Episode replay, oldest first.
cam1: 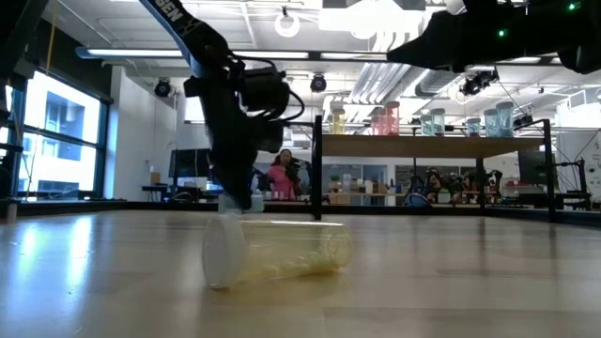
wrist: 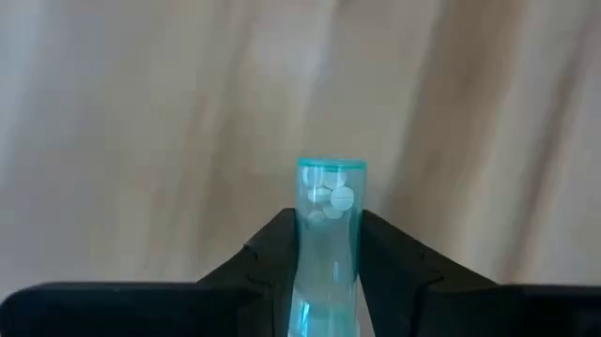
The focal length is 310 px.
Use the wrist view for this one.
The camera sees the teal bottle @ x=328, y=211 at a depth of nine centimetres.
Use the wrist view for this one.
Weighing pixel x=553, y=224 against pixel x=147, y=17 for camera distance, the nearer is pixel x=147, y=17.
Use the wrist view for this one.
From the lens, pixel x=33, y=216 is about ten centimetres away.
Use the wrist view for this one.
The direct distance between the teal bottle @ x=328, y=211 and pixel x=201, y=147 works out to five centimetres.
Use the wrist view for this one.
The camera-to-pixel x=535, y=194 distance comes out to fifteen centimetres.
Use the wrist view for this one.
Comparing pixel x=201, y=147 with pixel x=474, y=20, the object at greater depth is pixel x=474, y=20.
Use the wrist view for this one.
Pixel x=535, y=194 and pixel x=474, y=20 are nine centimetres apart.
